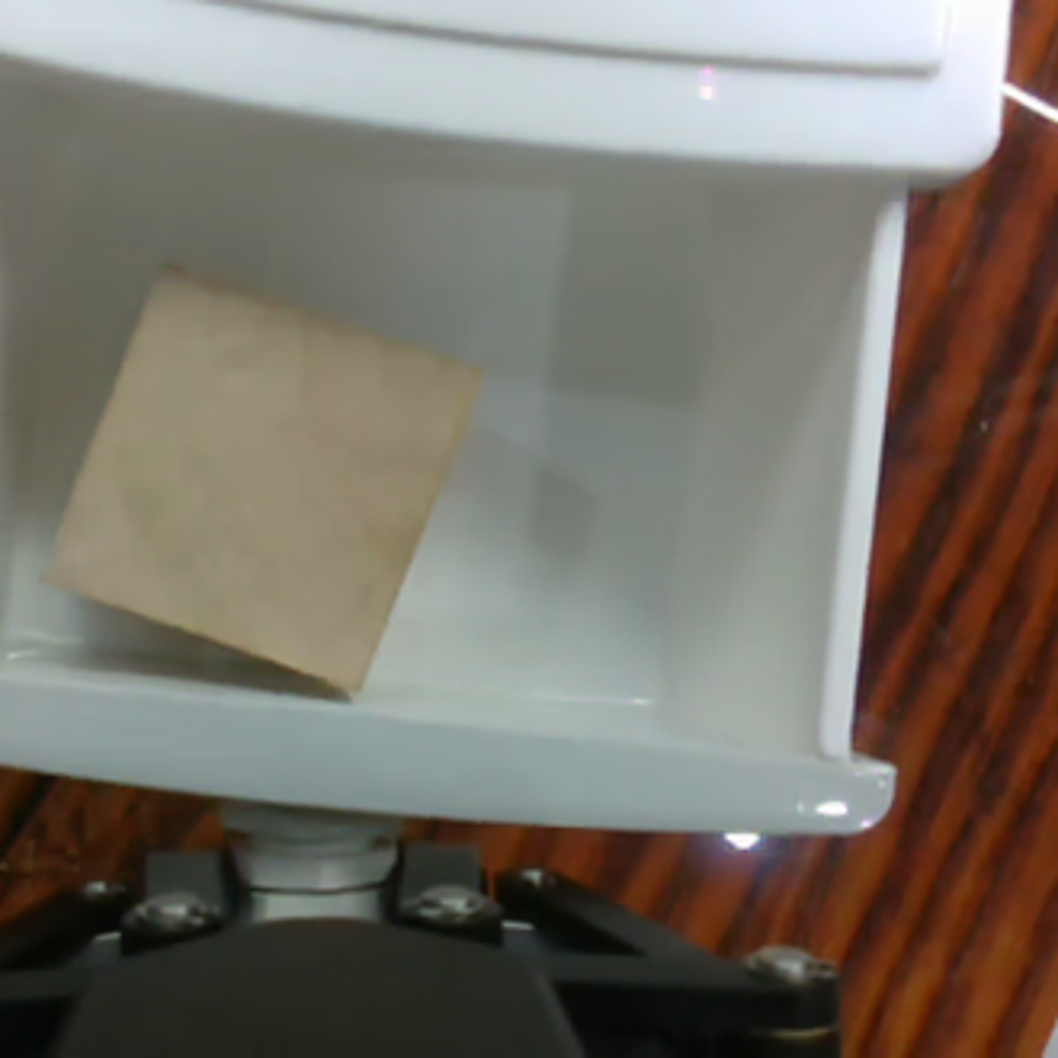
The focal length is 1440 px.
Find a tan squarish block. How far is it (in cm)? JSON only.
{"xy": [280, 428], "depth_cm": 23.9}
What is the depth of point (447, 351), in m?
0.300
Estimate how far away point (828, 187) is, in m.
0.235
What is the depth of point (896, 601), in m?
0.408
